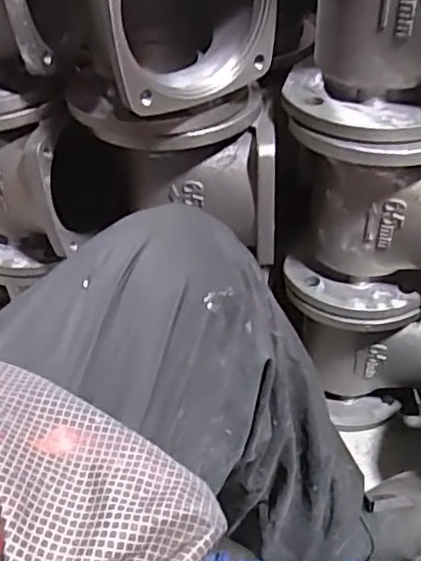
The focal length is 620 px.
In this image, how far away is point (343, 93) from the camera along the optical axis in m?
0.55

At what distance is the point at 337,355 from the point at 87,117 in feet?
1.27

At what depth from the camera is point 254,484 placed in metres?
0.41

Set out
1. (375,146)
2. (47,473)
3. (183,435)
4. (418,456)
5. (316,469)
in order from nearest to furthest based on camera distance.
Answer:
(47,473), (183,435), (316,469), (375,146), (418,456)

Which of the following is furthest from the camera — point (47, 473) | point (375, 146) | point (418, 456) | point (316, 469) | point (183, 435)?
point (418, 456)

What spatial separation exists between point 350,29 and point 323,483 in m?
0.40

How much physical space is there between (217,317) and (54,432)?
4.25 inches

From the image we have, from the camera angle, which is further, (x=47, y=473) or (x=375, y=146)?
(x=375, y=146)

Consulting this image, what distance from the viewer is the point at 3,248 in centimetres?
76.3

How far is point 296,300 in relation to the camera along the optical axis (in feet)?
2.23

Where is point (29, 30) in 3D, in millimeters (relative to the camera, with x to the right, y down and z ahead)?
(-156, -215, 560)

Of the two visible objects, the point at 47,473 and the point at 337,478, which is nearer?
the point at 47,473

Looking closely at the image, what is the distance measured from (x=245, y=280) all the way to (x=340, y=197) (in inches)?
11.85

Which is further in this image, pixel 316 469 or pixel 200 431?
pixel 316 469

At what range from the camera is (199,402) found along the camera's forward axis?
12.92 inches

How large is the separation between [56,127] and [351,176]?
11.57 inches

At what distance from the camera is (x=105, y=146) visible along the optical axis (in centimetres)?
63.3

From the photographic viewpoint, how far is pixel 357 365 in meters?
0.73

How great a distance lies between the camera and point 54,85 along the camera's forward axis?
591 mm

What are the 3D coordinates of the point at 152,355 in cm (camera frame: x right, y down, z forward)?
(-3.0, 3.9, 31.3)

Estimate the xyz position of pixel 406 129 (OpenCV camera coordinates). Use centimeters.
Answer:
(16.3, -12.4, 52.1)

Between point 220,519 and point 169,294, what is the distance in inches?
4.68

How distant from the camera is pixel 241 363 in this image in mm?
336
